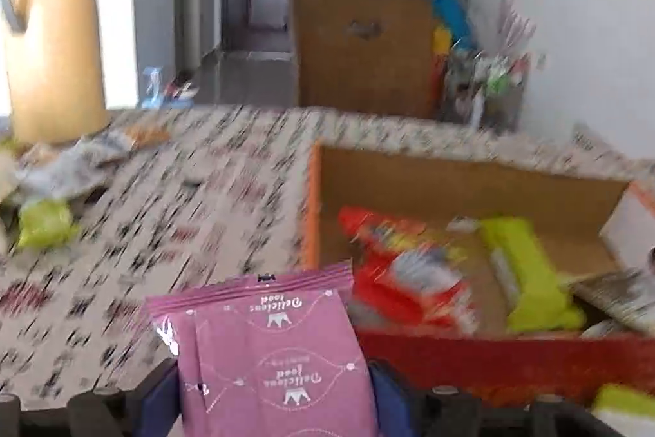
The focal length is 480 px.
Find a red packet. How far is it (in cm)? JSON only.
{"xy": [403, 265], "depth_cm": 29.0}
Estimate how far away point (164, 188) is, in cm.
46.8
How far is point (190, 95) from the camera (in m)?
2.837
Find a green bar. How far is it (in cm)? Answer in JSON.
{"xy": [532, 278], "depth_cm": 31.9}
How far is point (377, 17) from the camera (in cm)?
109.6
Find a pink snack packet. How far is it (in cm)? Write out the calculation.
Pixel: (274, 388)
Endpoints: (183, 421), (371, 383)
Span in the image = √((371 - 183)² + (421 - 383)²) = 192 px
Real span ≈ 5.3 cm
Distance from the camera = focal length · real span / span in the image = 480 · 5.3 / 192 = 13.2 cm
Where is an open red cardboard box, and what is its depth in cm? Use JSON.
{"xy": [545, 369], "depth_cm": 21.7}
